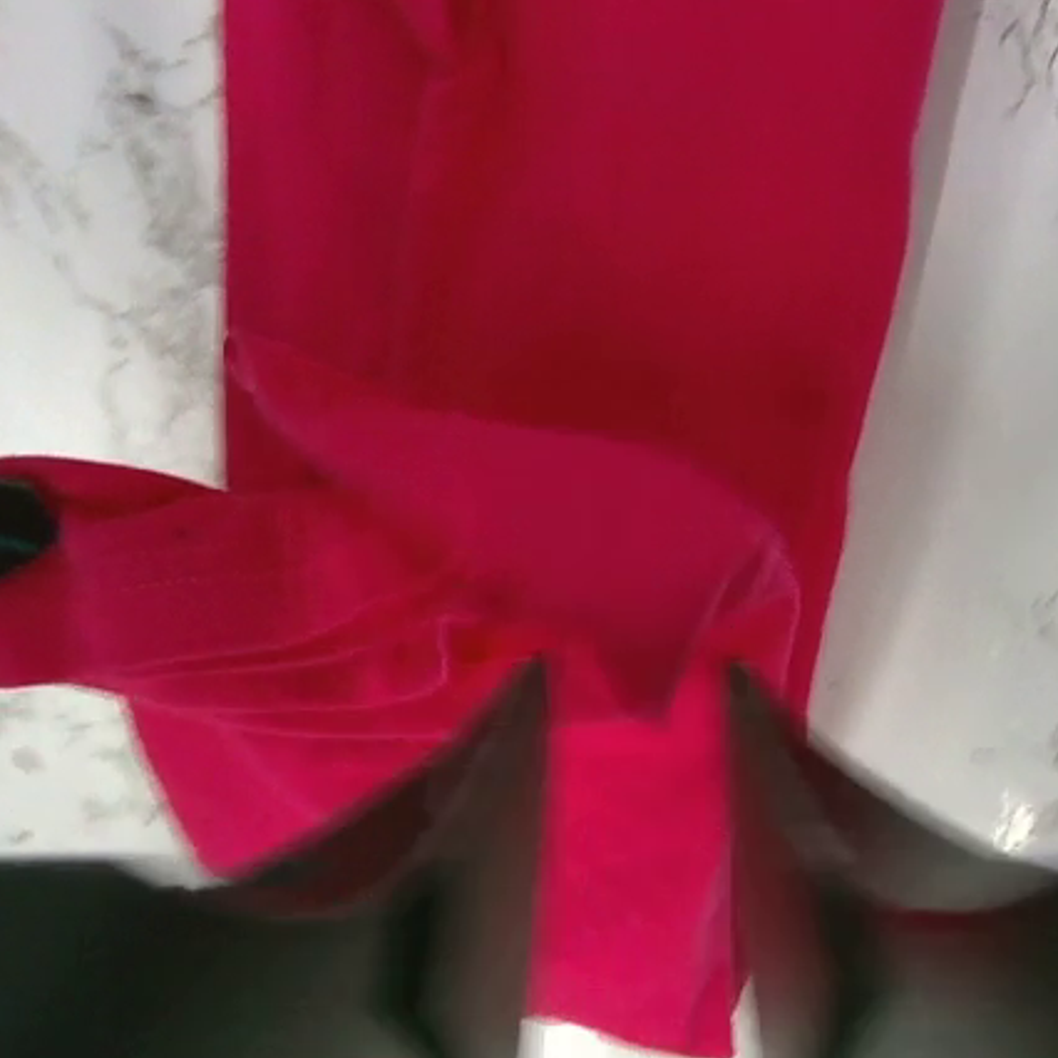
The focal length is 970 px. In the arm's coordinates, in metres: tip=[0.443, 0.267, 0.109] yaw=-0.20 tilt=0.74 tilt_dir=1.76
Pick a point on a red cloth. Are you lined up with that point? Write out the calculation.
Red cloth: pixel (569, 207)
Going straight down, the gripper lands at: (667, 654)
Gap right in the picture ≈ -0.042 m
Gap up in the picture ≈ 0.083 m
Picture right, in the arm's axes = (cos(yaw), sin(yaw)) = (cos(-0.20), sin(-0.20)) = (0.980, -0.199)
Picture up, in the arm's axes = (-sin(yaw), cos(yaw)) = (0.199, 0.980)
Move = gap right × picture right + gap up × picture up = -0.042 × (0.980, -0.199) + 0.083 × (0.199, 0.980) = (-0.025, 0.090) m
Goal = tip + move = (0.443, 0.267) + (-0.025, 0.090) = (0.418, 0.357) m
Length of the move = √((-0.025)² + 0.090²) = 0.093 m
Lined up (within 0.02 m)? 0.093 ≥ 0.02, so no
